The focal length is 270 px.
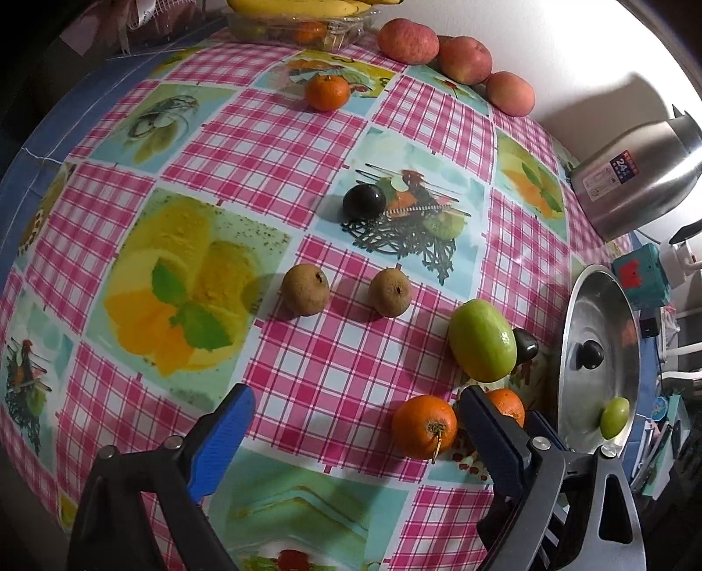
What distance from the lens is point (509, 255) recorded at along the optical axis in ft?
0.639

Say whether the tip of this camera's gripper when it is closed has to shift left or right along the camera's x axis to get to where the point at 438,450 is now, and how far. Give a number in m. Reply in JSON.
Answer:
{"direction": "right", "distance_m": 0.041}

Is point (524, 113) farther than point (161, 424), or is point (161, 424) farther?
point (524, 113)

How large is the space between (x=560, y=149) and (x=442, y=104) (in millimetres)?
253

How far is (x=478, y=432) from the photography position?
0.091m

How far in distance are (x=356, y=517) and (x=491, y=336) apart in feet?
0.441

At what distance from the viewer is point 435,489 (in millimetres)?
145

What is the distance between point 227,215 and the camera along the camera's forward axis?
14.9 centimetres

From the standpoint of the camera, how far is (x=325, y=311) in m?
0.153

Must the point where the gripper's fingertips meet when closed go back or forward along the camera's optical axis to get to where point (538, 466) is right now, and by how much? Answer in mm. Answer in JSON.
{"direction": "back", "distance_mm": 73}

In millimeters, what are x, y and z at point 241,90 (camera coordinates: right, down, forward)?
(-105, -202, 171)

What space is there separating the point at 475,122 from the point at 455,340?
0.823ft

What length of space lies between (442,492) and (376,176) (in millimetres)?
228

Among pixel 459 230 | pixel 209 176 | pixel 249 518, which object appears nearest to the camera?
pixel 249 518

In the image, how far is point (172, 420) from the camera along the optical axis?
0.117 metres

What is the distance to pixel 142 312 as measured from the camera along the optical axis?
0.411 feet

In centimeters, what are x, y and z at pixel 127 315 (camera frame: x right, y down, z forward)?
(-14.0, 0.4, 12.2)

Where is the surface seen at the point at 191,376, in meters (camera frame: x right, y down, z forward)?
(-0.091, 0.037, 0.127)

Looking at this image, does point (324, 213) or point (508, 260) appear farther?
point (508, 260)

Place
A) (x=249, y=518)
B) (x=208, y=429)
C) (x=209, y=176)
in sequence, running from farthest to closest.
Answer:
(x=209, y=176), (x=249, y=518), (x=208, y=429)

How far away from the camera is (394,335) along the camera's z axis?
159mm

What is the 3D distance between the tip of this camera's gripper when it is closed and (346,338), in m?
0.029

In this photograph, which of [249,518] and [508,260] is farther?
[508,260]

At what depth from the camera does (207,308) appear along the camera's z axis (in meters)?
0.137

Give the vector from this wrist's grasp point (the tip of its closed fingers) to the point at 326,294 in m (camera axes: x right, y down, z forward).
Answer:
(-0.015, -0.042, 0.006)

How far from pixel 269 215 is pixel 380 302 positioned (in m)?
0.088

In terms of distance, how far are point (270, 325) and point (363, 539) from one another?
147 mm
